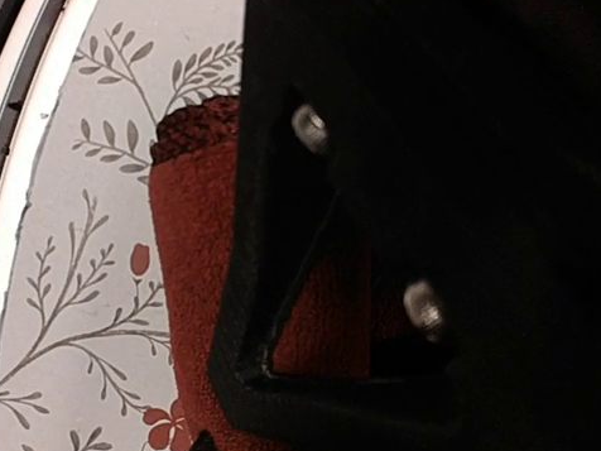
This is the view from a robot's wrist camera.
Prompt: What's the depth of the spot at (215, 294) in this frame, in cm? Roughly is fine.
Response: About 8 cm

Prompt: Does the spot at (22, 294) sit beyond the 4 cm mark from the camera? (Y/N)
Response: Y

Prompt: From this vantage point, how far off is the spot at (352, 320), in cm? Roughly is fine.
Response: About 7 cm

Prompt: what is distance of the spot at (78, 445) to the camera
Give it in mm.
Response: About 104 mm

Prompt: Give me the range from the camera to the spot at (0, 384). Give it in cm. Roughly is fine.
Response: About 10 cm

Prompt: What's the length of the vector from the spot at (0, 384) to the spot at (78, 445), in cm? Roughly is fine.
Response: About 3 cm

